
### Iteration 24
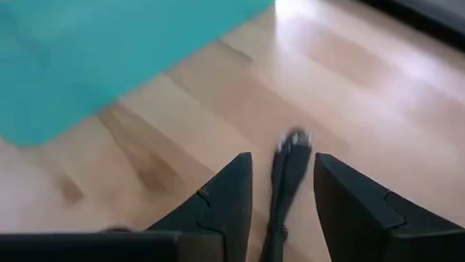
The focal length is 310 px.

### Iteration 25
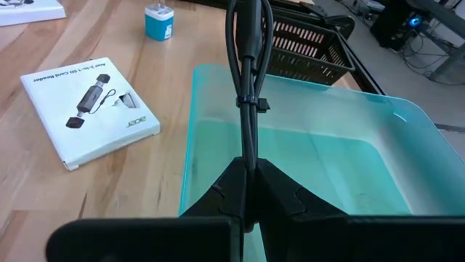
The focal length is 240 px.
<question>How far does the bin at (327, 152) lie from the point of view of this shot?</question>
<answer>11.0in</answer>
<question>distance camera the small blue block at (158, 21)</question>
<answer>12.9in</answer>
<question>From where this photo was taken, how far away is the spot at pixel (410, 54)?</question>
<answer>109.6in</answer>
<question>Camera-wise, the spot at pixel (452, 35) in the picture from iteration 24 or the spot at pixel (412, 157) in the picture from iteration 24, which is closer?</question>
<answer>the spot at pixel (412, 157) in the picture from iteration 24</answer>
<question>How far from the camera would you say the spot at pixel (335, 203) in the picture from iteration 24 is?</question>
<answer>3.2in</answer>
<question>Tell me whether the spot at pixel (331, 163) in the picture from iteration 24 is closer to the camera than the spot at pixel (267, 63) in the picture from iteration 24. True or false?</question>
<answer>true</answer>
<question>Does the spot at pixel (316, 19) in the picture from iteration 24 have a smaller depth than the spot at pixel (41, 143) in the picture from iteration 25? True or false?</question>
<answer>false</answer>
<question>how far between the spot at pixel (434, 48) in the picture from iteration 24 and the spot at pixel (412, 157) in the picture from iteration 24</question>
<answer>4.5in</answer>
